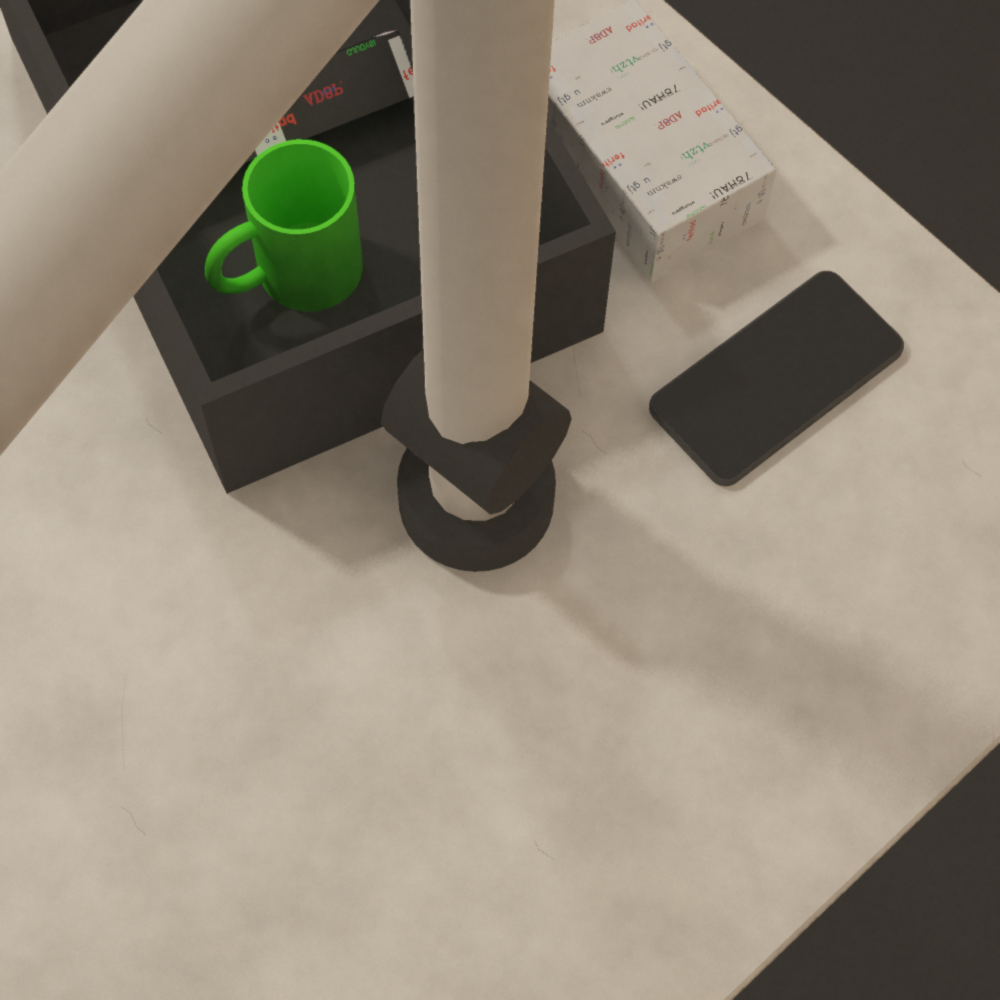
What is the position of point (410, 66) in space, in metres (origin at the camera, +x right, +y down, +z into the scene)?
(-0.058, -0.283, 1.252)

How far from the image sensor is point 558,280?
113.3 centimetres

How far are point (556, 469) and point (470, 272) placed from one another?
323 millimetres

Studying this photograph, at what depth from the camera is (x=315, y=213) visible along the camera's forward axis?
48.65 inches

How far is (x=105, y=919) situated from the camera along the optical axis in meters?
1.07

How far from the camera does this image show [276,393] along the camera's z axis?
3.586 feet

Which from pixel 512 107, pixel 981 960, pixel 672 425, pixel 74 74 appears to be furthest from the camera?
pixel 981 960

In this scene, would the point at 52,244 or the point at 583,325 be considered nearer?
the point at 52,244

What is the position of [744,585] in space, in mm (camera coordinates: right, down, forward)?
(147, 51, 1153)

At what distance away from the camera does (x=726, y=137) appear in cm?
121.4

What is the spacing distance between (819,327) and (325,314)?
31.4 cm

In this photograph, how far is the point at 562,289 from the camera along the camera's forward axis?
1145 mm

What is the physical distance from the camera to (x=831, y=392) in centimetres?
119.8

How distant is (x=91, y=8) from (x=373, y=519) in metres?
0.42

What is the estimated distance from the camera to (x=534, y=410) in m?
1.04

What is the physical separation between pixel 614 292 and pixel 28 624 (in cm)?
42.1

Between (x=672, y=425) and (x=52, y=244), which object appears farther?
(x=672, y=425)
